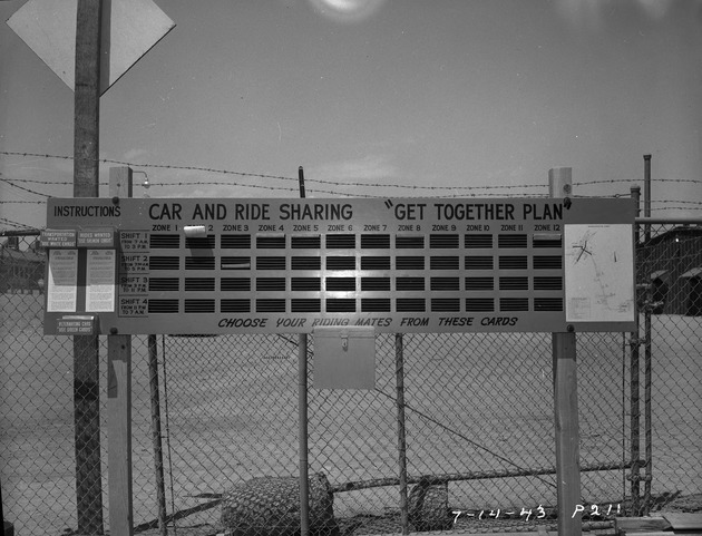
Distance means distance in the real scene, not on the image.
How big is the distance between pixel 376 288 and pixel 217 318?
893 millimetres

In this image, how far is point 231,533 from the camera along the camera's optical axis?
428 cm

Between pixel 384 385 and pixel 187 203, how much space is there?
7602 mm

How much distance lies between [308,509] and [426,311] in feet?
4.73

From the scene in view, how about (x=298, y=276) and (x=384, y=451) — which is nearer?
(x=298, y=276)

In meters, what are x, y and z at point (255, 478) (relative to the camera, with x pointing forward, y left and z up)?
(4.53, 0.69, -1.53)

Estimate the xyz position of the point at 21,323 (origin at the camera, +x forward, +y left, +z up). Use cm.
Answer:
(2789, 1476, -250)

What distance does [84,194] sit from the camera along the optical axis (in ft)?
13.1

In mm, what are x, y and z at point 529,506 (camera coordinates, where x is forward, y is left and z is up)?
(4930, -1417, -1889)

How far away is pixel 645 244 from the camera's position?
4062 millimetres

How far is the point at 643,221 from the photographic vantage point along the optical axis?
3783 mm

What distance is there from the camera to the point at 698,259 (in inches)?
925

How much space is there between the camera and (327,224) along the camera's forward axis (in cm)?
347

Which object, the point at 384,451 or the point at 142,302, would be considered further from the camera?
the point at 384,451

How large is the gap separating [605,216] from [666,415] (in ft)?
18.9

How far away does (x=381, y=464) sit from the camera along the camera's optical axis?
21.1 feet

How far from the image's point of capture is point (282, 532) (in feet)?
14.0

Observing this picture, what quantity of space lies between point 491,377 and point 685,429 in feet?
14.0

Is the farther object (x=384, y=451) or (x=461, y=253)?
(x=384, y=451)

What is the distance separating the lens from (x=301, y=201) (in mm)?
3480

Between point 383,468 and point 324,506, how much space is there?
1997 millimetres
